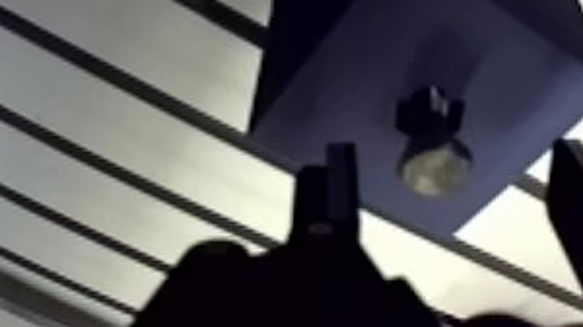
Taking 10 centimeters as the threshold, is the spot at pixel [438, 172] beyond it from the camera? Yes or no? yes
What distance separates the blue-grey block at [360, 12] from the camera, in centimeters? about 18.0 centimeters
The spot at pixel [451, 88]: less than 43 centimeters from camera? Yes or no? yes
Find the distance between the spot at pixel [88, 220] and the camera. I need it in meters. about 0.355 meters
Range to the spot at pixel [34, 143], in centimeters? about 32.2 centimeters
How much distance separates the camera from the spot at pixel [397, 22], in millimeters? about 181 millimeters
